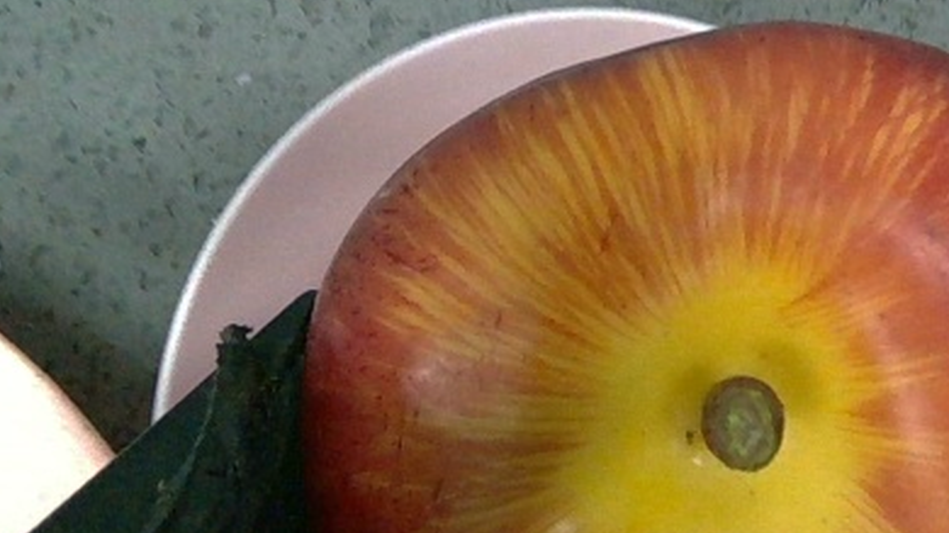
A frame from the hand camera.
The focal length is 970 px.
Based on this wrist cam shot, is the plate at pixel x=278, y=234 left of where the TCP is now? yes
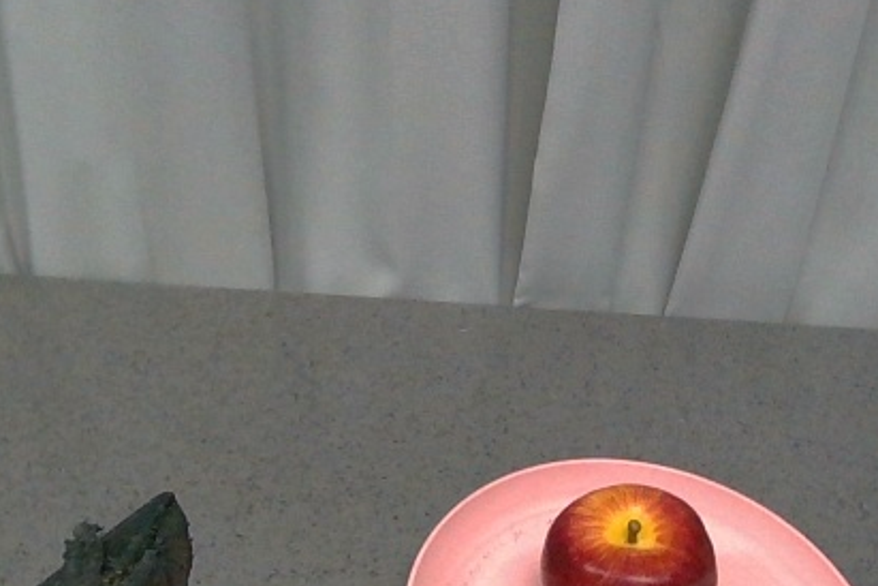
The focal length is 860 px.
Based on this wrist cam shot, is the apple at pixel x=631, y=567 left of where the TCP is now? no
